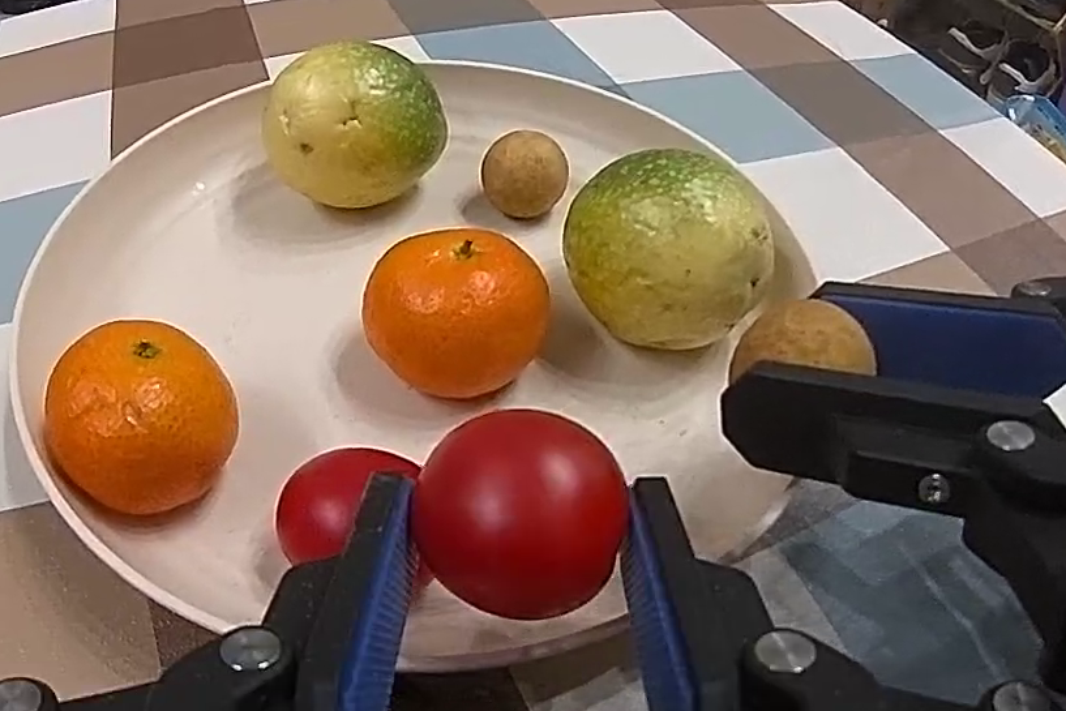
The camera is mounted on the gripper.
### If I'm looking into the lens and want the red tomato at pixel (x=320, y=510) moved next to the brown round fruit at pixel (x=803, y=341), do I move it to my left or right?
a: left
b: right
a

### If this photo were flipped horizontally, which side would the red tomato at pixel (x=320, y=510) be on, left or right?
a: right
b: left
a

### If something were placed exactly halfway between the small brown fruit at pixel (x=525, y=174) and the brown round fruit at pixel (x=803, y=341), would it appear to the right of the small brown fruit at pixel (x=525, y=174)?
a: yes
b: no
a

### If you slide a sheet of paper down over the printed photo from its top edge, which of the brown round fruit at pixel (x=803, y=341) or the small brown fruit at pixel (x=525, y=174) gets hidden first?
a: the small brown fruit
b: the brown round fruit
a

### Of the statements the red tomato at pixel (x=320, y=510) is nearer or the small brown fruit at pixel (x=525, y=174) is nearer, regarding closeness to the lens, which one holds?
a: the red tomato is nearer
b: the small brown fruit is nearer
a

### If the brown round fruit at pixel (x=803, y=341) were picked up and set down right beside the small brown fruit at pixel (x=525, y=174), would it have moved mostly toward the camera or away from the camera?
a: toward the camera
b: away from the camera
b

